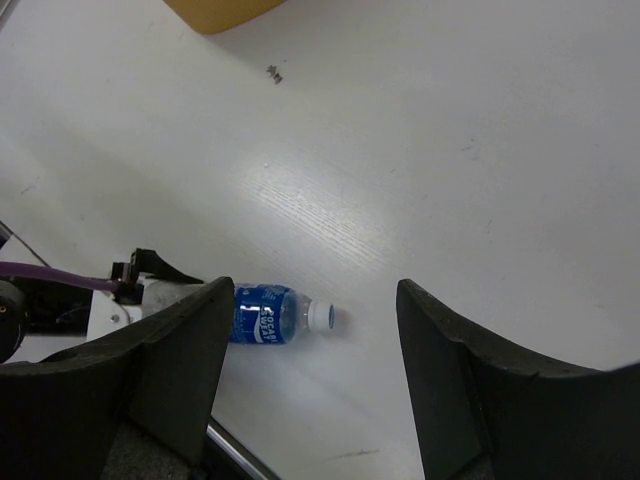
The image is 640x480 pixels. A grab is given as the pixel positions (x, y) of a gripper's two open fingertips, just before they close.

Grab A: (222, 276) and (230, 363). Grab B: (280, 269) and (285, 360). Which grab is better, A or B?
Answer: B

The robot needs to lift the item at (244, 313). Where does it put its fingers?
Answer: [[282, 355], [283, 274]]

